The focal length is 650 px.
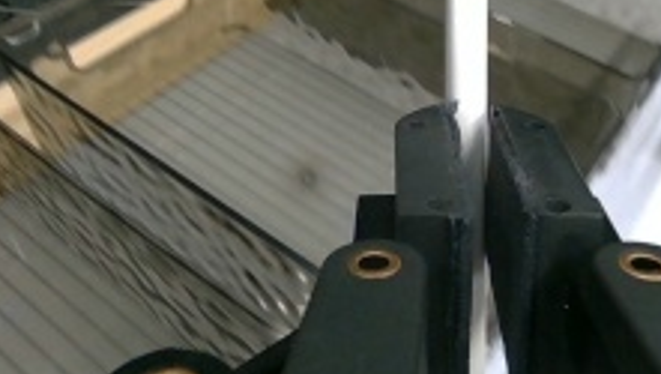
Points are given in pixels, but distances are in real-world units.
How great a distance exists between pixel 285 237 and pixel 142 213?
0.069m

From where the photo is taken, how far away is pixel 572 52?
306mm

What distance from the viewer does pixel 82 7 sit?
1.118 feet

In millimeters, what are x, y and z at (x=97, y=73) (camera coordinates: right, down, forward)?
(-126, -63, 367)

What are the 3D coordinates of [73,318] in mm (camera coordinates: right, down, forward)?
(-111, 56, 308)

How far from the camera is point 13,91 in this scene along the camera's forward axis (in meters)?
0.333

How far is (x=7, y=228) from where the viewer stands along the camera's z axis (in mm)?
336

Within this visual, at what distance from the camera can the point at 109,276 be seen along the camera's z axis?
1.036 ft

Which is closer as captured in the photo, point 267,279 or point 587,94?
point 267,279

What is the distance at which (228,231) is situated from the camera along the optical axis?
0.264 meters

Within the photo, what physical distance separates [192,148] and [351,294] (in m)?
0.314

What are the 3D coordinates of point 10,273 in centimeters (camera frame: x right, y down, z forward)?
(-14.4, 3.8, 32.2)

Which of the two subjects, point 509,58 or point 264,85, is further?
point 264,85

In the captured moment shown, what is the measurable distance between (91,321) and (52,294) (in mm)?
24

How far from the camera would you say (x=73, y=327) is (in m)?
0.305

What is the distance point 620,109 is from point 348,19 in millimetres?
160

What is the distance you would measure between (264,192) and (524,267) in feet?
0.916

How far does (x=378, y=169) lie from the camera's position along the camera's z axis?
36.0 cm

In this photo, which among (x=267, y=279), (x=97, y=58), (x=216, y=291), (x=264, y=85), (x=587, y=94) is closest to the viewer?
(x=216, y=291)

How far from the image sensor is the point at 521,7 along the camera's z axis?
0.458m

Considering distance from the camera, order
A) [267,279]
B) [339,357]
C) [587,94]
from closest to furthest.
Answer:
[339,357]
[267,279]
[587,94]

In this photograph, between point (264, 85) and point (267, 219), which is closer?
point (267, 219)

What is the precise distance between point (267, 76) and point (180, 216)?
0.144 m
